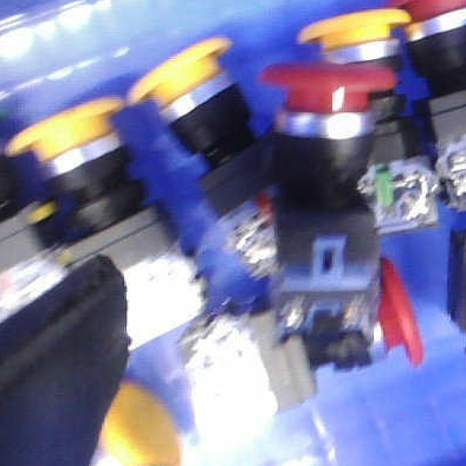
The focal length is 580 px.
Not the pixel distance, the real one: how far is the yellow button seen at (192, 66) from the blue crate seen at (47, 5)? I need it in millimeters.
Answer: 67 millimeters
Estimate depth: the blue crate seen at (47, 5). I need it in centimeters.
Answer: 20.9 centimeters
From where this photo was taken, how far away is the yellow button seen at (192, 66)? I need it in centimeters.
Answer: 18.2 centimeters
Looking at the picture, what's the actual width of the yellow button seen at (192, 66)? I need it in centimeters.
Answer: 1.2 centimeters
